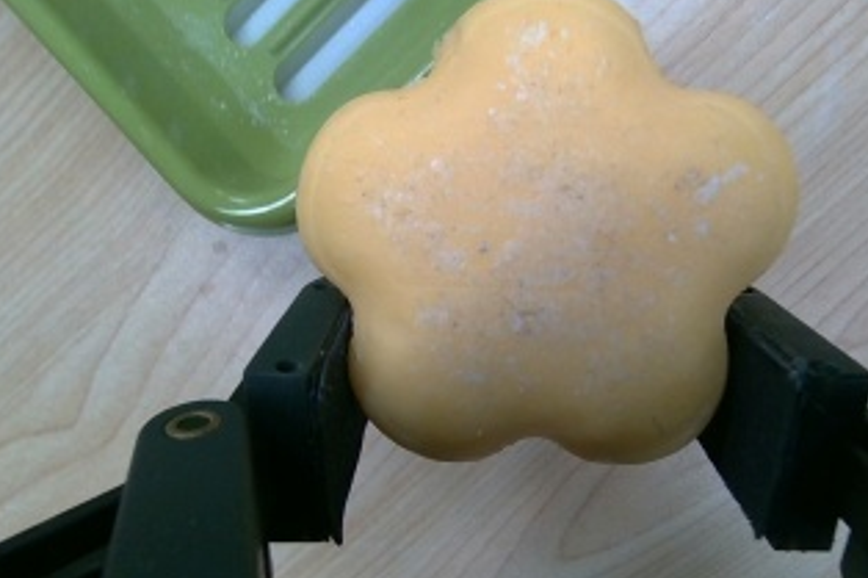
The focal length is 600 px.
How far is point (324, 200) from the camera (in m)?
0.072
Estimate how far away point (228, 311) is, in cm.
16.0
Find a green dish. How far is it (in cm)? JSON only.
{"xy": [189, 67], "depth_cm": 14.1}
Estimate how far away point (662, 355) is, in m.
0.073
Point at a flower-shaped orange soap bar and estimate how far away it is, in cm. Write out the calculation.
Location: (548, 200)
Endpoints: (348, 104), (722, 384)
Span in the image = √((722 − 348)² + (384 − 104)²) = 467 px
True span ≈ 5.9 cm
Depth = focal length × true span / span in the image = 600 × 5.9 / 467 = 7.6 cm
